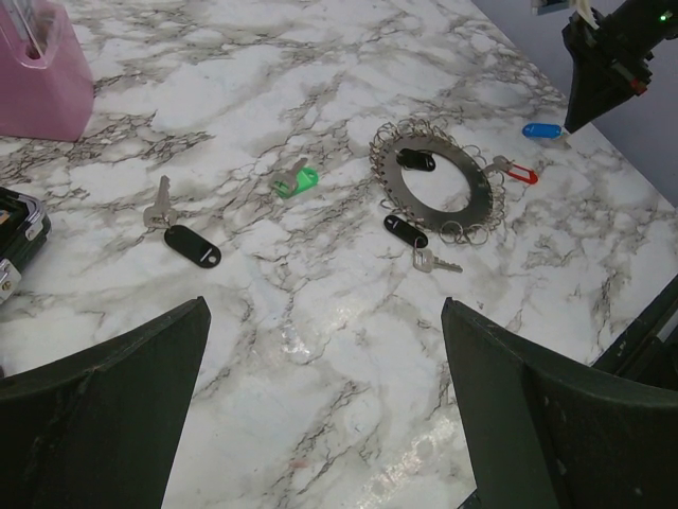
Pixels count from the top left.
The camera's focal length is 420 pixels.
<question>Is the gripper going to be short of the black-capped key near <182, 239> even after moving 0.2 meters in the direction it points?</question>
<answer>no</answer>
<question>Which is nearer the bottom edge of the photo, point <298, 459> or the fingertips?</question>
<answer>point <298, 459></answer>
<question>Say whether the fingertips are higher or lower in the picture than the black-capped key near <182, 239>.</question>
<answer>lower</answer>
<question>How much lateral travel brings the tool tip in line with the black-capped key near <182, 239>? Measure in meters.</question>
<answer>left: 0.121 meters</answer>
